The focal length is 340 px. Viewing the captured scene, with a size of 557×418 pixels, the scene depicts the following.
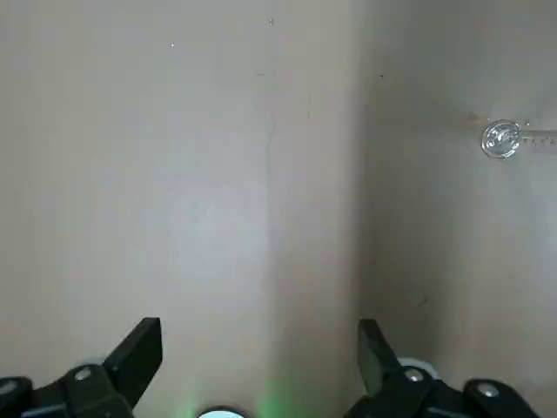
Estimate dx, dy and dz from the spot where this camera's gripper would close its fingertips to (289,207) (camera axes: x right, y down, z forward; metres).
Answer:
(0.024, -0.061, 0.429)

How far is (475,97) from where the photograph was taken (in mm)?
525

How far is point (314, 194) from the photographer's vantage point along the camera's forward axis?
1.892 ft

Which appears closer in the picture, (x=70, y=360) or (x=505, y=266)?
(x=505, y=266)

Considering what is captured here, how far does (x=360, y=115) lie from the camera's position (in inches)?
21.28

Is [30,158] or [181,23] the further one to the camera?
[30,158]

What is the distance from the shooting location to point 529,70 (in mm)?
511

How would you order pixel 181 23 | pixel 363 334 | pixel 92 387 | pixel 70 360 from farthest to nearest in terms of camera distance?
pixel 70 360 > pixel 181 23 > pixel 363 334 > pixel 92 387

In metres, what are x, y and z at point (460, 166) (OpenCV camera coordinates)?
(0.298, -0.078, 0.552)

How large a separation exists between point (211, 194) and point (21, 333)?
0.500 meters

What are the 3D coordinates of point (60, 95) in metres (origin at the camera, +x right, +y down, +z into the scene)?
(-0.365, -0.197, 0.557)

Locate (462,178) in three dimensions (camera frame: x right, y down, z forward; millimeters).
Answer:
(303, -59, 557)

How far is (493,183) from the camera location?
21.91 inches

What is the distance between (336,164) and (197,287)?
34.1 centimetres

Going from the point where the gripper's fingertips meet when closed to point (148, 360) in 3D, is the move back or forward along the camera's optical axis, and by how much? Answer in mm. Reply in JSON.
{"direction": "back", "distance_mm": 26}

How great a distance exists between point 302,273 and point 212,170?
24.2 cm

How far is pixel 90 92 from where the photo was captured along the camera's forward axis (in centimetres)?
55.3

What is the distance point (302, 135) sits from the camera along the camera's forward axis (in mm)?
553

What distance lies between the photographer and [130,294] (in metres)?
0.645

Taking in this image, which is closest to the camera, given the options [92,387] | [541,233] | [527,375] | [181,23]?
[92,387]

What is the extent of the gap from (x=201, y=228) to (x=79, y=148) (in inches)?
9.82

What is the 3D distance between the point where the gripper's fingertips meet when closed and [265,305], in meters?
0.494

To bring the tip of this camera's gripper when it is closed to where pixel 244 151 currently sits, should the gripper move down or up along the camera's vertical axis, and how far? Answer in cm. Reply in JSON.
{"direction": "up", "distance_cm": 15.4}

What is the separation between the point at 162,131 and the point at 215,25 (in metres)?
0.186

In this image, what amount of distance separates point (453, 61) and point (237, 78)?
33.6cm

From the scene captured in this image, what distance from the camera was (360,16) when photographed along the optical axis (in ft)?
1.655

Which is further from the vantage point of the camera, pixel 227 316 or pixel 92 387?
pixel 227 316
